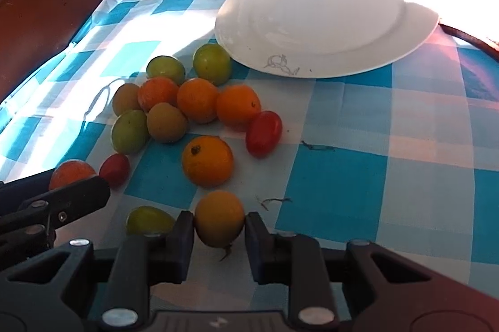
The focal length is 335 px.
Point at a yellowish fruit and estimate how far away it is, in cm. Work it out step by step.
Location: (220, 218)
Endpoints: (204, 244), (232, 193)
Apparent size = √((232 − 204)² + (244 − 193)²) = 58 px
Real size ≈ 2.4 cm
Depth = focal length × real size / apparent size = 335 × 2.4 / 58 = 13.9 cm
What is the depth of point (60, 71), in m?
0.393
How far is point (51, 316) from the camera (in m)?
0.052
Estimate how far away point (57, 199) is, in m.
0.139
